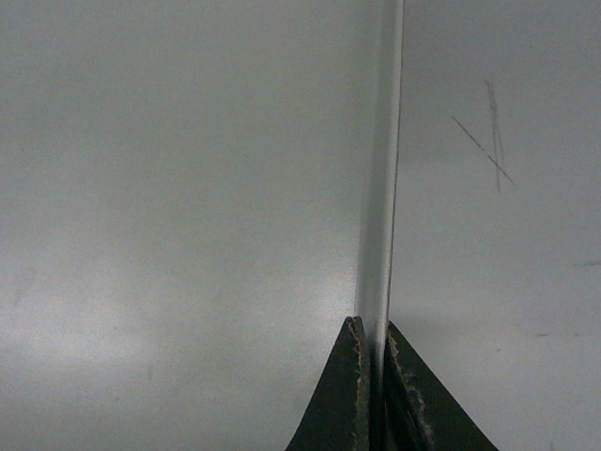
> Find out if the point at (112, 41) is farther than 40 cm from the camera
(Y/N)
N.
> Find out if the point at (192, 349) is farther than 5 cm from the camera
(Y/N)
Y.
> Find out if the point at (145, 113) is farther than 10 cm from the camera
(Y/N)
Y.
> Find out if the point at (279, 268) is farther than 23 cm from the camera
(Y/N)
N.
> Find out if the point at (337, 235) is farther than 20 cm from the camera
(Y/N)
N.
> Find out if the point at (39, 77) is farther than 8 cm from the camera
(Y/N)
Y.
